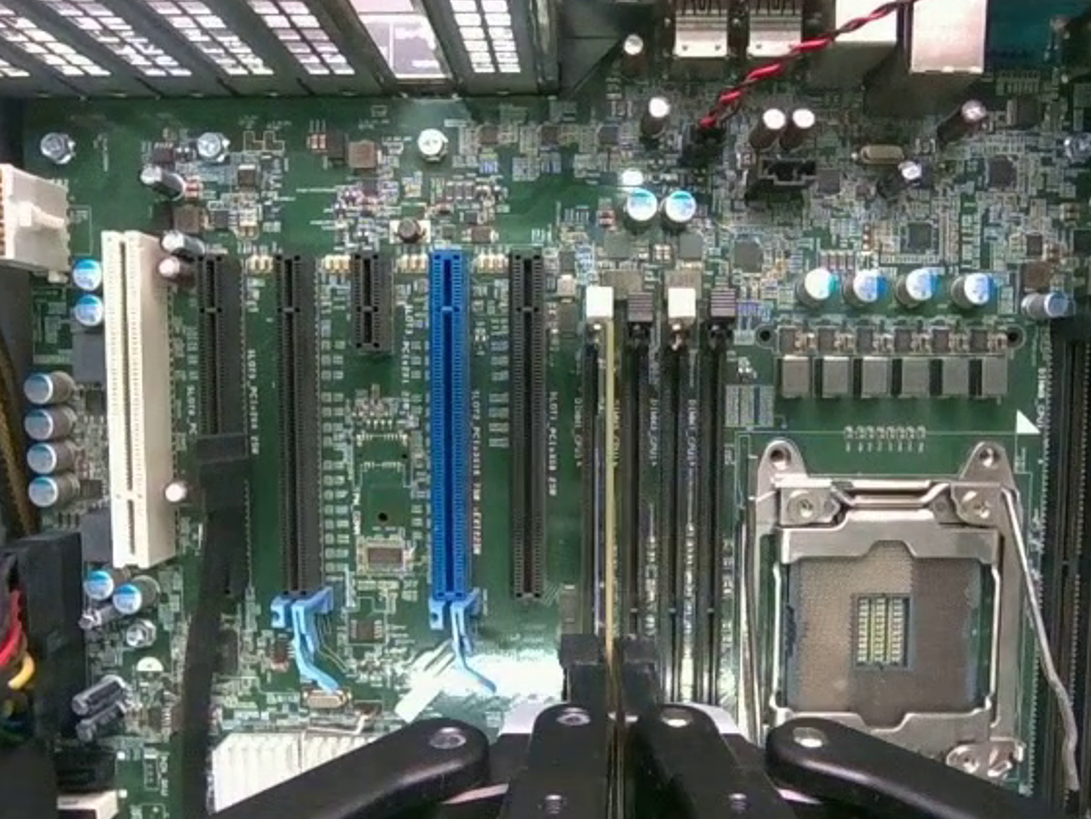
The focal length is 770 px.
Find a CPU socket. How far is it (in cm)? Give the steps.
Position in the image: (883, 582)
Edge pixels: (744, 606), (1021, 611)
Size in the image = √((1021 − 744)² + (611 − 606)²) = 277 px
Physical size ≈ 7.7 cm
Depth = focal length × physical size ÷ size in the image = 770 × 7.7 ÷ 277 = 21.4 cm
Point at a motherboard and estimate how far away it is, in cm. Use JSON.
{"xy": [542, 371], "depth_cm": 20.0}
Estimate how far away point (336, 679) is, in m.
0.212
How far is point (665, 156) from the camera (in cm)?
20.2
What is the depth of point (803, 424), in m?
0.205
